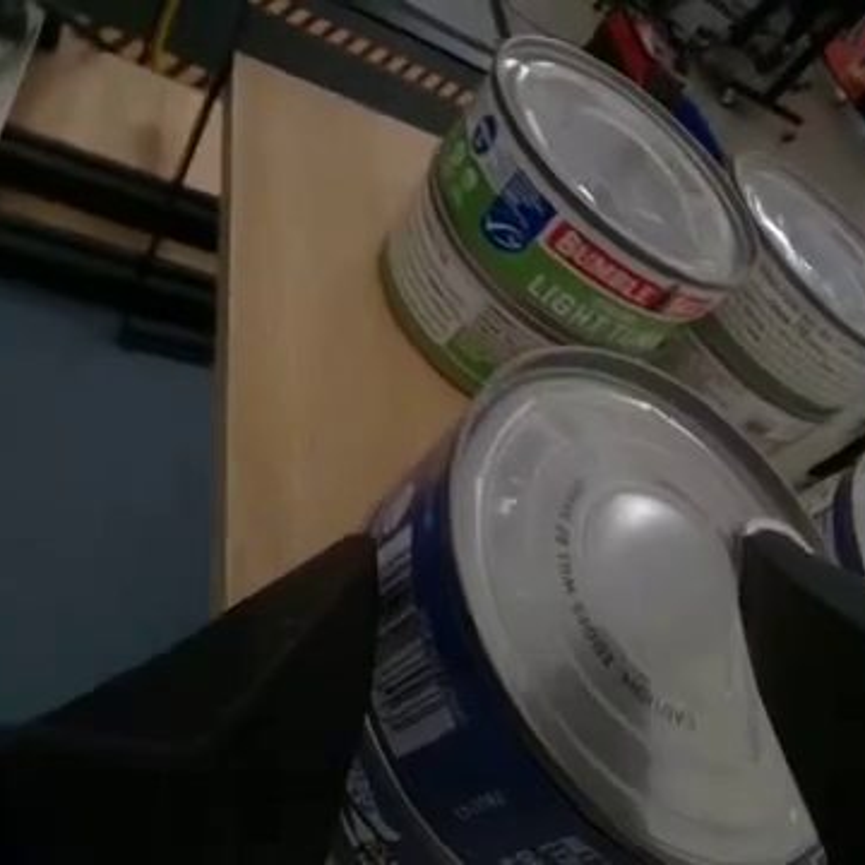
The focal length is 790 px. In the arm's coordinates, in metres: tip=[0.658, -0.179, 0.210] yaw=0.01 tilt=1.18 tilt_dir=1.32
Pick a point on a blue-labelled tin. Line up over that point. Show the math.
Blue-labelled tin: at (599, 553)
Where the gripper would land: (560, 569)
Gap right in the picture ~ 0.004 m
Gap up in the picture ~ 0.002 m
Picture right, in the arm's axes = (cos(yaw), sin(yaw)) = (cos(0.01), sin(0.01)) = (1.000, 0.010)
Picture up, in the arm's axes = (-sin(yaw), cos(yaw)) = (-0.010, 1.000)
Move = gap right * picture right + gap up * picture up = 0.004 * (1.000, 0.010) + 0.002 * (-0.010, 1.000) = (0.004, 0.002) m
New position = tip + move = (0.658, -0.179) + (0.004, 0.002) = (0.662, -0.177) m
Length of the move = sqrt(0.004**2 + 0.002**2) = 0.004 m
Lined up before the move (within 0.02 m)? 0.004 < 0.02, so yes
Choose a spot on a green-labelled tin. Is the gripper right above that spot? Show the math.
Green-labelled tin: at (551, 217)
Where the gripper would land: (560, 569)
Gap right in the picture ~ 0.004 m
Gap up in the picture ~ 0.093 m
Picture right, in the arm's axes = (cos(yaw), sin(yaw)) = (cos(0.01), sin(0.01)) = (1.000, 0.010)
Picture up, in the arm's axes = (-sin(yaw), cos(yaw)) = (-0.010, 1.000)
Move = gap right * picture right + gap up * picture up = 0.004 * (1.000, 0.010) + 0.093 * (-0.010, 1.000) = (0.003, 0.093) m
New position = tip + move = (0.658, -0.179) + (0.003, 0.093) = (0.661, -0.086) m
Length of the move = sqrt(0.003**2 + 0.093**2) = 0.093 m
Lined up (within 0.02 m)? 0.093 >= 0.02, so no
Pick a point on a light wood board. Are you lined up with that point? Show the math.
Light wood board: at (287, 313)
Where the gripper would land: (560, 569)
Gap right in the picture ~ -0.036 m
Gap up in the picture ~ 0.093 m
Picture right, in the arm's axes = (cos(yaw), sin(yaw)) = (cos(0.01), sin(0.01)) = (1.000, 0.010)
Picture up, in the arm's axes = (-sin(yaw), cos(yaw)) = (-0.010, 1.000)
Move = gap right * picture right + gap up * picture up = -0.036 * (1.000, 0.010) + 0.093 * (-0.010, 1.000) = (-0.037, 0.093) m
New position = tip + move = (0.658, -0.179) + (-0.037, 0.093) = (0.621, -0.086) m
Length of the move = sqrt((-0.037)**2 + 0.093**2) = 0.100 m
Lined up (within 0.02 m)? 0.100 >= 0.02, so no
